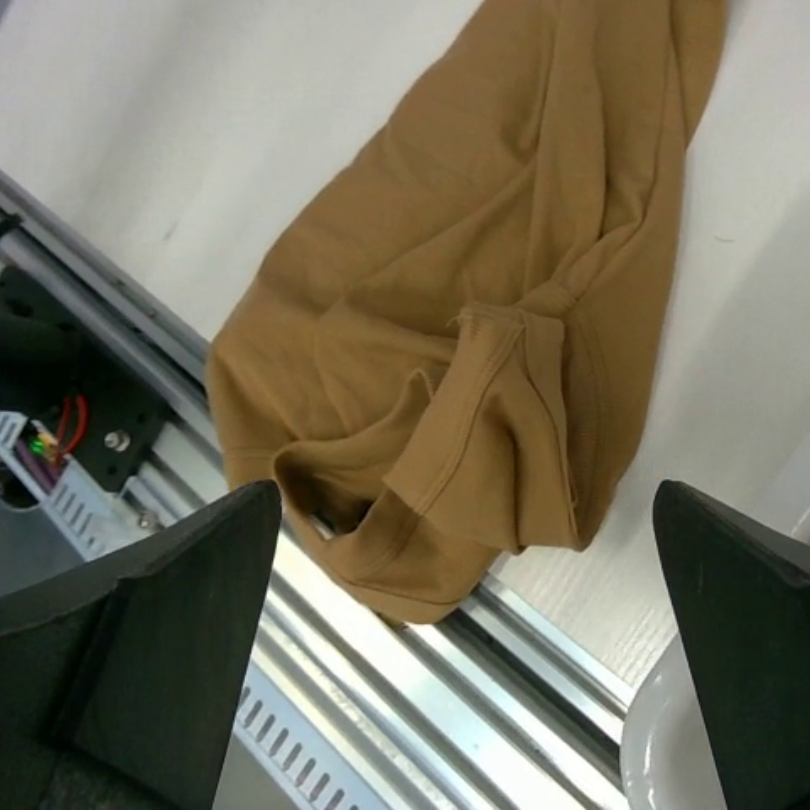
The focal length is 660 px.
The gap from the gripper tips to the mustard garment seen at <434, 358> is around 16.4 cm.
